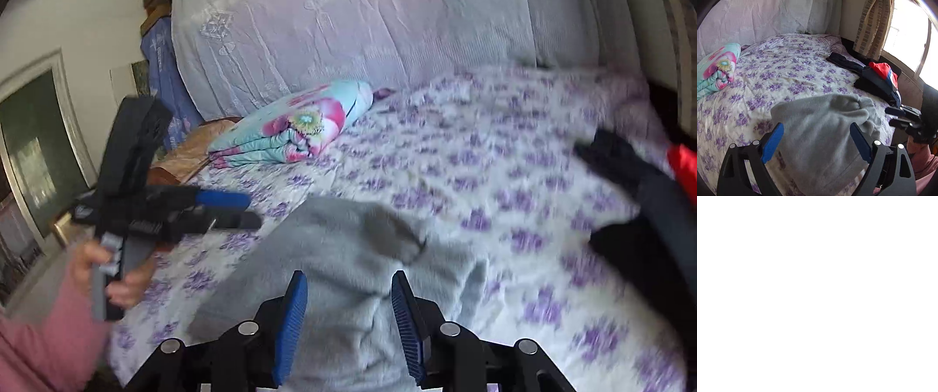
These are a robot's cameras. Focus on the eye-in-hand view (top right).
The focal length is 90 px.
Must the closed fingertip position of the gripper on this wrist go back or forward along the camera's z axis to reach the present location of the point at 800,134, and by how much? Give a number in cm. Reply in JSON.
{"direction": "forward", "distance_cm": 3.1}

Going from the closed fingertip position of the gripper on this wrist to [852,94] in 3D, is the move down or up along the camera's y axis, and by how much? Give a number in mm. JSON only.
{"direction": "up", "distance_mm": 45}

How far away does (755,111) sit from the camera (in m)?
0.228

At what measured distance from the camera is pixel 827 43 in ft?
2.456

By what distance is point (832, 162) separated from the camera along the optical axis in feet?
0.418

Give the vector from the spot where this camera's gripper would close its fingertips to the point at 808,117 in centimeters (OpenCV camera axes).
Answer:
(-1.5, 0.2, 5.3)

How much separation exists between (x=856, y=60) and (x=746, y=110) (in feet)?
2.903

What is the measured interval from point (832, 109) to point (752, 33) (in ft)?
2.513

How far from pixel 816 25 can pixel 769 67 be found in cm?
64.2

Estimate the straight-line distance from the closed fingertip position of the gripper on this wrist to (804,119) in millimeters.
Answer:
55

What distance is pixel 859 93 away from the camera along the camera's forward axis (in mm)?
398

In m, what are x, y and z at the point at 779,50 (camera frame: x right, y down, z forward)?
(-0.264, -0.345, 0.553)

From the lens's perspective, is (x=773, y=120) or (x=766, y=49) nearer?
(x=773, y=120)

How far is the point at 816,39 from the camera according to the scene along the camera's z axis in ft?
2.336

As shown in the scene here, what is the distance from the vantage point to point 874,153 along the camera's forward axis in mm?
56

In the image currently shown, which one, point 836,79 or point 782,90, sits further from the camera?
point 836,79

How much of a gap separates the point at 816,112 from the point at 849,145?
0.094m

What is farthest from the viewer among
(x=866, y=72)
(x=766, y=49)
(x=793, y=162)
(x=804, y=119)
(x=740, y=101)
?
(x=766, y=49)

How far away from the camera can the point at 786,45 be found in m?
0.578

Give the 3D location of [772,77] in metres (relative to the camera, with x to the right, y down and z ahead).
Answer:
(-0.188, -0.096, 0.361)

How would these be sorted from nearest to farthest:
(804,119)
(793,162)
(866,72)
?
(793,162) → (804,119) → (866,72)

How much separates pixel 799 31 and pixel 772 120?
0.783m

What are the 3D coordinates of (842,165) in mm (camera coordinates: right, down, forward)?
(44, 112, 123)

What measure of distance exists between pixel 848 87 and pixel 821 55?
387 mm

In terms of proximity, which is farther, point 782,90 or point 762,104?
point 782,90

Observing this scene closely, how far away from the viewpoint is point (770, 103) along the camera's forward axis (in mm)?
264

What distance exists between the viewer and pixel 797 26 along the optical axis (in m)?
0.585
